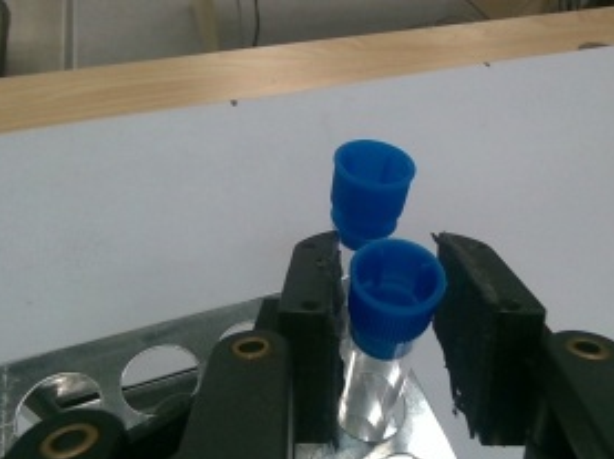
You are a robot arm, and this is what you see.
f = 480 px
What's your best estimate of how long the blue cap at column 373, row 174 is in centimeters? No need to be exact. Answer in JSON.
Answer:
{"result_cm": 2}
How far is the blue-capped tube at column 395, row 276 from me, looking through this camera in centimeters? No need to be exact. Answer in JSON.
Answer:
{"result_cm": 8}
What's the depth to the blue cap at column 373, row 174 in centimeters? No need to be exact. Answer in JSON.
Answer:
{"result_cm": 8}
